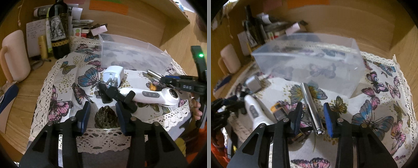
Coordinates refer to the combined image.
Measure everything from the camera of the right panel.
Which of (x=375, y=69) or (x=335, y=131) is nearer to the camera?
(x=335, y=131)

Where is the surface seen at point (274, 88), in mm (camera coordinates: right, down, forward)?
(-88, 8, 171)

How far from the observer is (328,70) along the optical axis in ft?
0.402

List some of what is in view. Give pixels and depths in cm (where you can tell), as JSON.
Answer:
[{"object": "silver metal tube", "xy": [311, 106], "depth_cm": 12.7}, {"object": "clear plastic box", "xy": [309, 60]}]

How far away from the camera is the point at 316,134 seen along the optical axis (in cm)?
10.8

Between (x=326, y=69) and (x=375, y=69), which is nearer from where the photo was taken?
(x=326, y=69)

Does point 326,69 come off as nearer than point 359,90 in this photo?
Yes

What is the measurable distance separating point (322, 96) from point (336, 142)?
0.089m

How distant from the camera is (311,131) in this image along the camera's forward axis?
0.365ft

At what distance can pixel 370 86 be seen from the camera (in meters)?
0.160

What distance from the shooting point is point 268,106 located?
0.469 feet

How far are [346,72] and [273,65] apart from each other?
0.503 feet

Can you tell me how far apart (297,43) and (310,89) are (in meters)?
0.226

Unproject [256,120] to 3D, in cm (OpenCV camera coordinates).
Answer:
(-9.1, 5.6, 9.7)

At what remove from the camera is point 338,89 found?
14.7 centimetres

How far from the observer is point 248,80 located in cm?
14.9

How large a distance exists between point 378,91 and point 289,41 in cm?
35.1

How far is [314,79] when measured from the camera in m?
0.152
